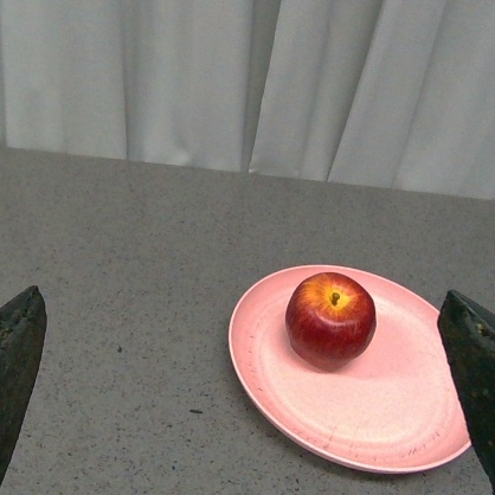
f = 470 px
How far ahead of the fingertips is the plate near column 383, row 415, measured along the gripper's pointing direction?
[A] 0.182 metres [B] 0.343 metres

A

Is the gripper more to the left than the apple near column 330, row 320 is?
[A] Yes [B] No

A

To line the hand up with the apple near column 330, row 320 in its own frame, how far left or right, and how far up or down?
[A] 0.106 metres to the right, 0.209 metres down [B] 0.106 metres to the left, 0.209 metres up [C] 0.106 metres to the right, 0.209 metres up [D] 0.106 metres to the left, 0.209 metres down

A

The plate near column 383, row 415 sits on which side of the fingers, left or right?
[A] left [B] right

B

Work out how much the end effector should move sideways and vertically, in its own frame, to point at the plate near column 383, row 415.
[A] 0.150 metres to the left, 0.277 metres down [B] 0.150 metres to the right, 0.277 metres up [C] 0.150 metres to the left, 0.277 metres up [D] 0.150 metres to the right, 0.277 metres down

D

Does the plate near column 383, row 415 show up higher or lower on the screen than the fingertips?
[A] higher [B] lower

B

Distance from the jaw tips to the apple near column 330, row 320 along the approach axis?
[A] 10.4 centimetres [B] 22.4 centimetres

B

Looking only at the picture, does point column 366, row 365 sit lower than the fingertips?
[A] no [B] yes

B

